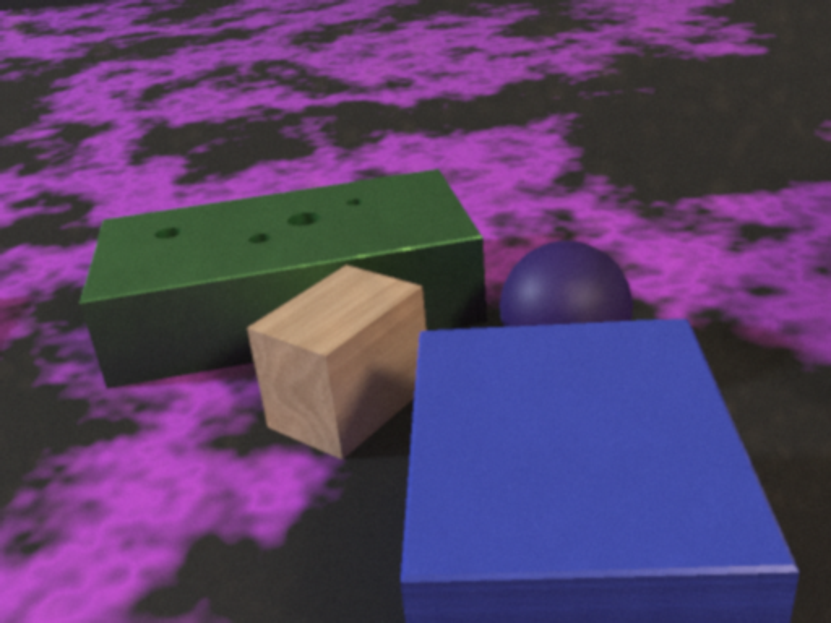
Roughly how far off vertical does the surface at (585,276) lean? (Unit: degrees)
About 53°
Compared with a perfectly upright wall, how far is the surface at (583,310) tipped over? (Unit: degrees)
About 25°
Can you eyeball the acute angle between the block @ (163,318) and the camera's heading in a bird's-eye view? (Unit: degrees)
About 82°
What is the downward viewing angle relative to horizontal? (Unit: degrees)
About 30°
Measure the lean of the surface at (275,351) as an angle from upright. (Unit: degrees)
About 0°
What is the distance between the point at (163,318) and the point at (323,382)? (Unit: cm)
About 7 centimetres
